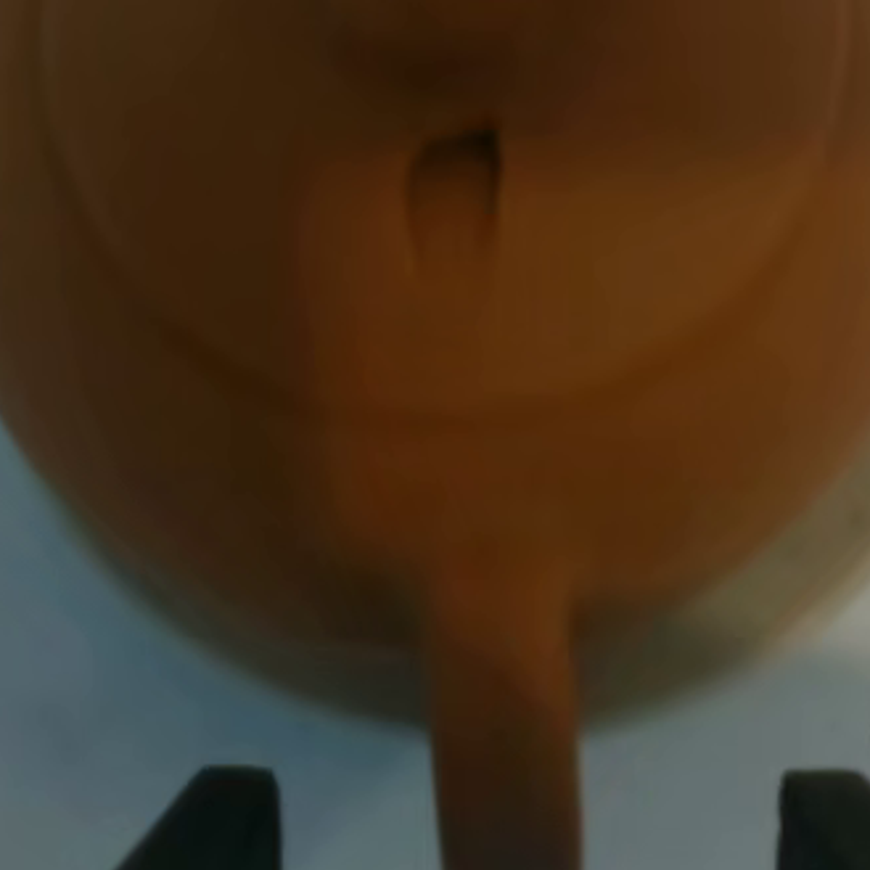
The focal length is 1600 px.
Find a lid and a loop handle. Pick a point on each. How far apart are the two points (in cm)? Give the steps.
Lid: at (435, 85), depth: about 11.0 cm
Loop handle: at (509, 667), depth: about 11.4 cm
Offset across the image: about 4.1 cm
Depth offset = 11.4 - 11.0 = 0.4 cm
Distance = sqrt(offset across the image^2 + depth offset^2) = sqrt(4.1^2 + 0.4^2) = 4.1 cm
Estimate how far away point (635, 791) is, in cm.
17.4
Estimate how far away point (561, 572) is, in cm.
11.7
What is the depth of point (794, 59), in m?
0.12
